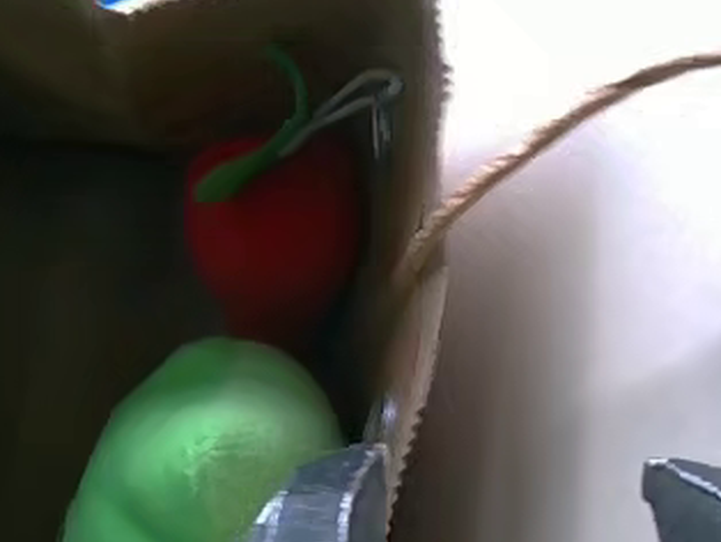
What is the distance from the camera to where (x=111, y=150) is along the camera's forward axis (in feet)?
0.74

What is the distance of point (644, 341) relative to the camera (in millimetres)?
149

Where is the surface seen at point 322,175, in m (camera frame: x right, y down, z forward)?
(-0.007, -0.019, 0.185)

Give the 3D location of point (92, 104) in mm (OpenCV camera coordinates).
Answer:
(-57, -35, 206)

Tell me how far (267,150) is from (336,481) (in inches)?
3.89

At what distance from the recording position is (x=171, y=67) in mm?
191

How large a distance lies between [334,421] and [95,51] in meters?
0.09

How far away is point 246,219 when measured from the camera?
183mm

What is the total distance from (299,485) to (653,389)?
8.1 centimetres

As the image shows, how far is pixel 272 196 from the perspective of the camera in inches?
7.20

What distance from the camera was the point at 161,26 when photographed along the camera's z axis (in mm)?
181

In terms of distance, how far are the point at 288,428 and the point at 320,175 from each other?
0.186 feet

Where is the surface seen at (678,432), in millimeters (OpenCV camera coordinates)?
(49, 25, 135)

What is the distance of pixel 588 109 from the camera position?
0.406 feet

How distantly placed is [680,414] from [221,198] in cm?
9.7

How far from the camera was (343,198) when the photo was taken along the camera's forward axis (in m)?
0.19

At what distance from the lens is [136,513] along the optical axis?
153mm

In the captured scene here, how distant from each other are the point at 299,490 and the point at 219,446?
0.07 meters
